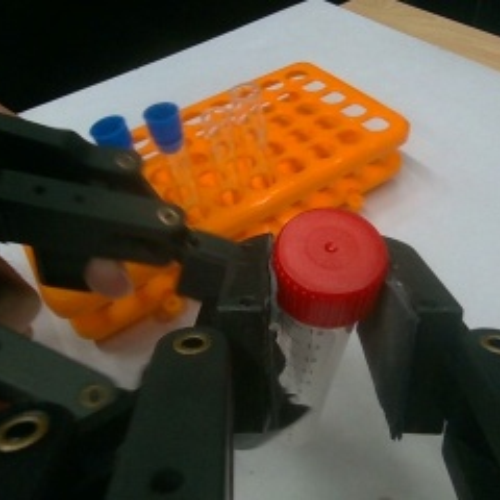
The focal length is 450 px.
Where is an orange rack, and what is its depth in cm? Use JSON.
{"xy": [334, 134], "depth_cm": 29.3}
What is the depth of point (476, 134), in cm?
35.5
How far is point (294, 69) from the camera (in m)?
0.354
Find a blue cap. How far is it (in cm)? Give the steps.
Location: (163, 113)
Opposite edges: (158, 105), (173, 150)
Span in pixels = √((173 - 158)² + (150 - 105)²) = 47 px
Real span ≈ 2.1 cm
Depth = focal length · real span / span in pixels = 450 · 2.1 / 47 = 20.1 cm
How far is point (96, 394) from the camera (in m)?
0.084
